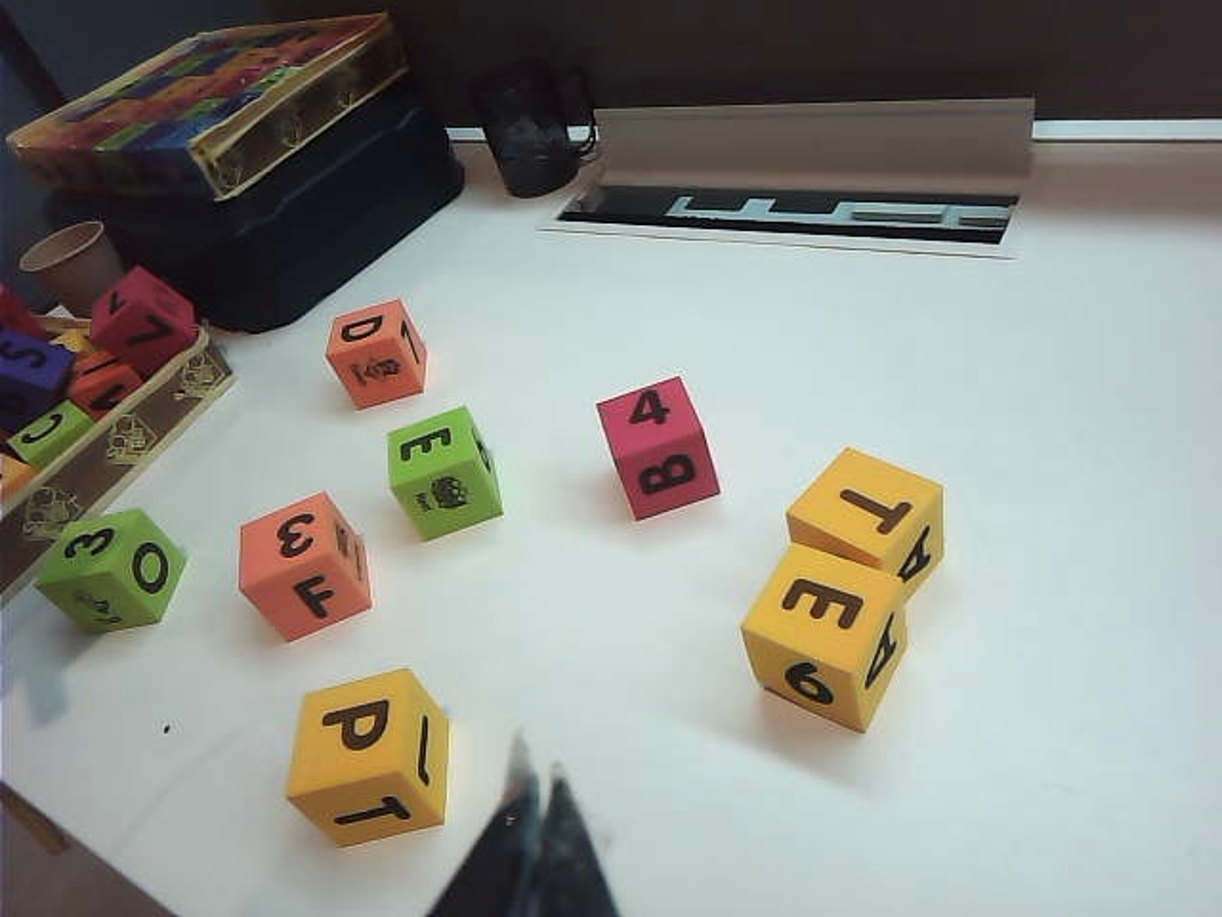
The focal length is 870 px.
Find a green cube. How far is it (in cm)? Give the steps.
Pixel: (111, 568)
Opposite edges: (68, 530), (163, 615)
Size in the image = √((163 − 68)² + (615 − 530)²) = 127 px
Physical size ≈ 7.7 cm
Distance = focal length × physical size / size in the image = 870 × 7.7 / 127 = 52.7 cm
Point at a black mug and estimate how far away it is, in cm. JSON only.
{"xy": [531, 127], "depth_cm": 78.6}
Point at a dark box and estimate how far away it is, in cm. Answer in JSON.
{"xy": [289, 230], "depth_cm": 73.0}
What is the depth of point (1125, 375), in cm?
47.5
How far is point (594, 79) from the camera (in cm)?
79.9
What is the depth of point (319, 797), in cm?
36.2
